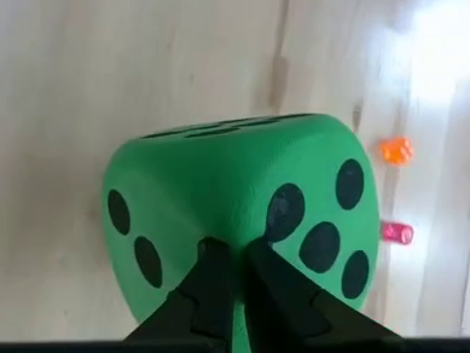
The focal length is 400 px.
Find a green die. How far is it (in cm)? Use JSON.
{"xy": [235, 180], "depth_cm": 10.3}
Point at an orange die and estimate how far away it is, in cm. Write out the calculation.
Position in the image: (395, 148)
Edge pixels: (382, 157), (410, 147)
Apparent span = √((410 - 382)² + (157 - 147)²) = 30 px
Real span ≈ 2.0 cm
Depth = focal length · real span / apparent span = 400 · 2.0 / 30 = 26.7 cm
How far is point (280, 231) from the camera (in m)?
0.11
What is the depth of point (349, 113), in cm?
26.9
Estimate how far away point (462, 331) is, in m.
0.33
